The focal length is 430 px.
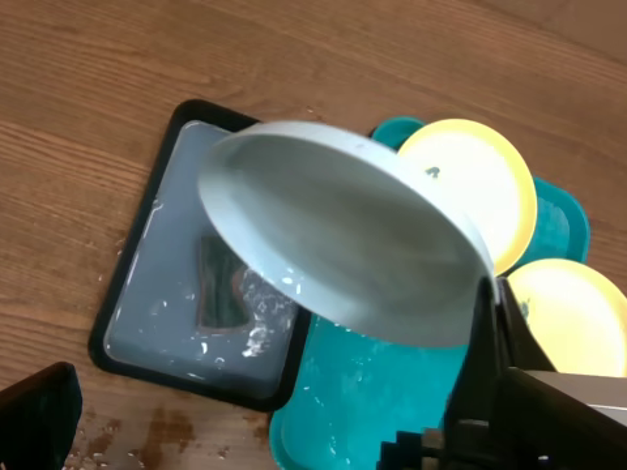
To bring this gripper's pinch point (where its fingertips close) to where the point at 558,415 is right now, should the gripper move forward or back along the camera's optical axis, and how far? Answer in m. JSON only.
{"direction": "back", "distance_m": 0.019}

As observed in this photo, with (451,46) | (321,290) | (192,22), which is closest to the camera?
(321,290)

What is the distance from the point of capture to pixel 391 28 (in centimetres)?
54.3

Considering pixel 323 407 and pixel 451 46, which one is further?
pixel 451 46

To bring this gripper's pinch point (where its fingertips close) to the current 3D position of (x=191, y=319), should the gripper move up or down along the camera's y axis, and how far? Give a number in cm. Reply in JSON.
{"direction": "down", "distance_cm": 4.8}

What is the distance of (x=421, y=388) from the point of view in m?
0.458

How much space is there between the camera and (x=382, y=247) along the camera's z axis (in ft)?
0.817

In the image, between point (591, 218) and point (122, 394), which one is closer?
point (122, 394)

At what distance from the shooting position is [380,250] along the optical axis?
251mm

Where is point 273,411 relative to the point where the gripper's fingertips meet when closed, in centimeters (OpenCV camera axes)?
(-3.2, 13.9, 31.6)

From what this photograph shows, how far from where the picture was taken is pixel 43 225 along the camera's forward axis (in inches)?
15.34

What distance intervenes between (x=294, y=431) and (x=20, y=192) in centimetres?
35.4

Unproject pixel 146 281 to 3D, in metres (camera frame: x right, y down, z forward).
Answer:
(-0.162, 0.045, 0.402)

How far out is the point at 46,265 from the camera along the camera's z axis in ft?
1.259

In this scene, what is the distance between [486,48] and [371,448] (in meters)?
0.516

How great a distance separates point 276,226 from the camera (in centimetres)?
26.9

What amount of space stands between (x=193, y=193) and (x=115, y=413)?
0.221 metres

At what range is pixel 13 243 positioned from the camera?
1.246 feet

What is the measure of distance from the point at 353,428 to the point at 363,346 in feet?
0.270

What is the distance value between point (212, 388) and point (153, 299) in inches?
4.04

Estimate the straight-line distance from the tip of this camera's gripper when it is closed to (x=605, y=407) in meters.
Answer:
0.079

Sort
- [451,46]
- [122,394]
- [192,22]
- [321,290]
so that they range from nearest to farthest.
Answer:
[321,290] → [122,394] → [192,22] → [451,46]

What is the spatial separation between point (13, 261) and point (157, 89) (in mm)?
225

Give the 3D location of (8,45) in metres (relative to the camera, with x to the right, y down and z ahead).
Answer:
(-0.313, -0.195, 0.413)

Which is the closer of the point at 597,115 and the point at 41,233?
the point at 41,233

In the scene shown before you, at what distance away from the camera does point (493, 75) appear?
571mm

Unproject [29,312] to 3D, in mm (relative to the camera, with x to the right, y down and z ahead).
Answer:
(-262, 72, 372)
